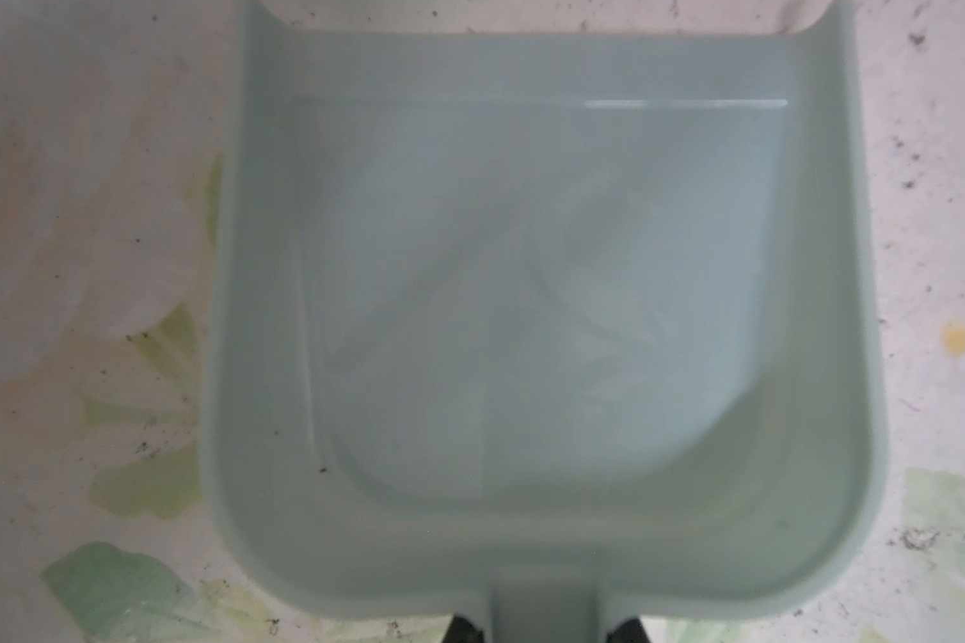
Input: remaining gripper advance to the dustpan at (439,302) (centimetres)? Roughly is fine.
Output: Around 4 cm forward.
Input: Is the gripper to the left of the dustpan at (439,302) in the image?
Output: no
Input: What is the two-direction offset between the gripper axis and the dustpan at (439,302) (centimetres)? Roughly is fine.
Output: You'd move 3 cm left and 5 cm up.
